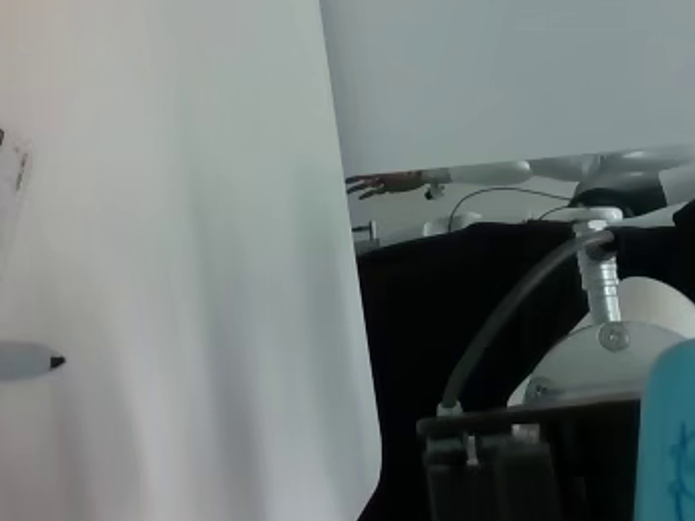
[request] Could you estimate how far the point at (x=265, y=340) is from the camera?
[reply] 62.1 cm from the camera.
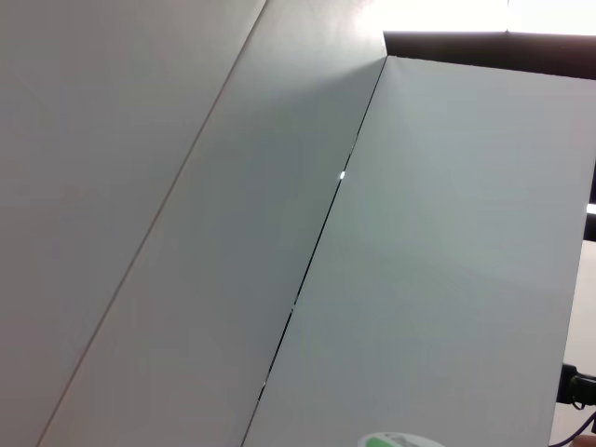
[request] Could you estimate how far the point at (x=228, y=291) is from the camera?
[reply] 72.0 cm from the camera.
